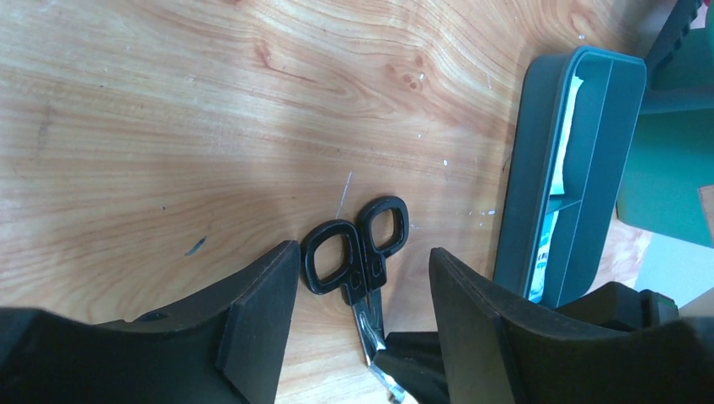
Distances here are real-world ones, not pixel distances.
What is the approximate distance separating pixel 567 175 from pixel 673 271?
56.6 centimetres

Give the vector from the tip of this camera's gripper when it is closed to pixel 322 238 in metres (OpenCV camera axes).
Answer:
(-0.017, -0.004, 0.009)

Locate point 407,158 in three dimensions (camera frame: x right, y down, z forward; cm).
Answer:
(2.2, -2.4, 18.4)

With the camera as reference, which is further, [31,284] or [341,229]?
[341,229]

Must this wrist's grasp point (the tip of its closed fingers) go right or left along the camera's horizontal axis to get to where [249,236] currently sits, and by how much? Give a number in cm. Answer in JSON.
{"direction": "left", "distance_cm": 4.3}

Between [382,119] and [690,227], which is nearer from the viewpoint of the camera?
[382,119]

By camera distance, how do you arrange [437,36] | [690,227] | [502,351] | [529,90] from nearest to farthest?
[502,351] < [437,36] < [529,90] < [690,227]

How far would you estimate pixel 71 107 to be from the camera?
0.312ft

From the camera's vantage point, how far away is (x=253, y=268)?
10.8cm

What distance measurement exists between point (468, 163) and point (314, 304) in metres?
0.122

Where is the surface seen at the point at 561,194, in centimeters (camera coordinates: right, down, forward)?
(15.8, -0.9, 28.8)

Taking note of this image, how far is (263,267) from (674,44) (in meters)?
0.416

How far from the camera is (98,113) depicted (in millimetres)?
99

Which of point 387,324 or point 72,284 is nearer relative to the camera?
point 72,284

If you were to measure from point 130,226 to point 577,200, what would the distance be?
29.4 centimetres

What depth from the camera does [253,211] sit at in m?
0.137

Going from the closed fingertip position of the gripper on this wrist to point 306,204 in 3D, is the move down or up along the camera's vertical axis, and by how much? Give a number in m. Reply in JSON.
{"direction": "up", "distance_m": 0.019}

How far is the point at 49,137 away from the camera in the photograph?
94mm

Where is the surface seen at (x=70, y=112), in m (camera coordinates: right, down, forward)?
(-0.078, -0.025, 0.095)

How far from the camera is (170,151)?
0.371ft

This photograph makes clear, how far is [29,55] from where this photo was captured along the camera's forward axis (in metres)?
0.088

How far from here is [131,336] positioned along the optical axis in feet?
0.144

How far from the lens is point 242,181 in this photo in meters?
0.131

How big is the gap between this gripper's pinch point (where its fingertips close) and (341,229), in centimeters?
1.8

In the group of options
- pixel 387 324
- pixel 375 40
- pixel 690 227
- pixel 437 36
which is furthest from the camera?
pixel 690 227

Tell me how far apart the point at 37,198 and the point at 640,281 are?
2.862 ft

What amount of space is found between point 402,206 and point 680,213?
371mm
